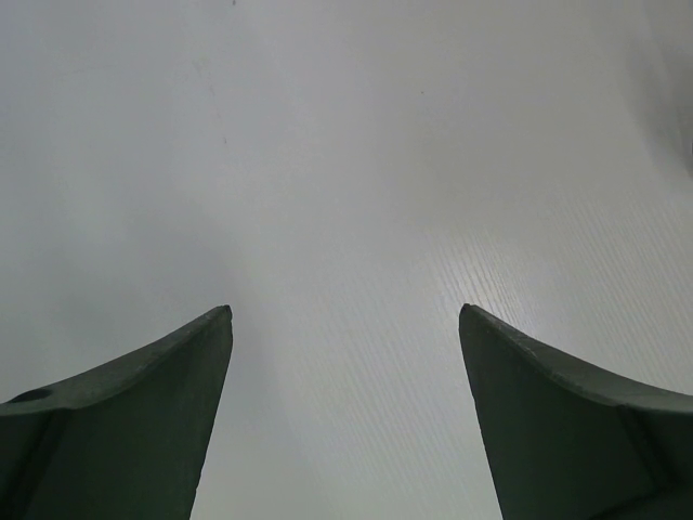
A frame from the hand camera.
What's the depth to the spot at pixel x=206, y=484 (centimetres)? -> The spot at pixel x=206, y=484 sits about 26.8 cm away.
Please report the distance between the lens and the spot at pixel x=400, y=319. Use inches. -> About 11.5 in from the camera.
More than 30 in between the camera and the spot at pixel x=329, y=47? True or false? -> False.
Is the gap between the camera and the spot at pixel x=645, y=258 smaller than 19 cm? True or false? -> False.
